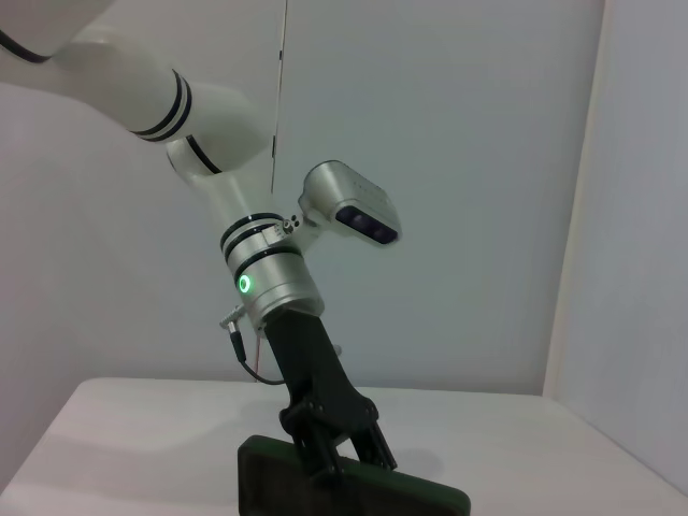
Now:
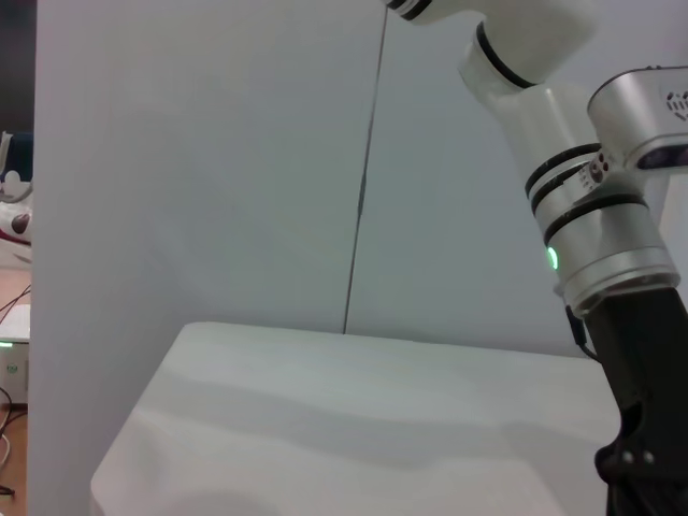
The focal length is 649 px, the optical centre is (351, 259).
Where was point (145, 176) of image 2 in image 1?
[38, 235]
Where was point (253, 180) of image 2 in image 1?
[155, 234]
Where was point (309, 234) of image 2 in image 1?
[217, 288]
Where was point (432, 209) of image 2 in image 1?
[343, 256]
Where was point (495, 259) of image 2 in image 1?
[409, 304]
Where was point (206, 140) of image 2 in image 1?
[103, 195]
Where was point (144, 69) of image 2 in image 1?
[33, 125]
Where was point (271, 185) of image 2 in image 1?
[174, 239]
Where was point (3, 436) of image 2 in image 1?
out of view
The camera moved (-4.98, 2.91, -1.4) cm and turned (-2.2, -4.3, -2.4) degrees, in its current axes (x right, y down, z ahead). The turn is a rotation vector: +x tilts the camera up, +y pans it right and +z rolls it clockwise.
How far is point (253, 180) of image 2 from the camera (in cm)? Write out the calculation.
Same point in image 1: (155, 234)
Lens distortion: small
Corrected for the turn = (155, 234) rotated by (2.2, 4.3, 2.4) degrees = (208, 203)
Disparity in x = 208 - 253 = -45 px
Pixels from centre = 208 - 351 = -143 px
Depth = (focal length × move right - pixels from centre × move ahead) / disparity = (649 × (-4.98) - (-143) × (-1.4)) / (-45) = (-3232.02 - 200.2) / (-45) = -3432.22 / (-45) = 76.3 cm
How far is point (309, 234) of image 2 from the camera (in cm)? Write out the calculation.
Same point in image 1: (217, 288)
Lens distortion: small
Corrected for the turn = (217, 288) rotated by (2.2, 4.3, 2.4) degrees = (267, 258)
Disparity in x = 267 - 309 = -42 px
Pixels from centre = 267 - 351 = -84 px
Depth = (focal length × move right - pixels from centre × move ahead) / disparity = (649 × (-4.98) - (-84) × (-1.4)) / (-42) = (-3232.02 - 117.6) / (-42) = -3349.62 / (-42) = 79.8 cm
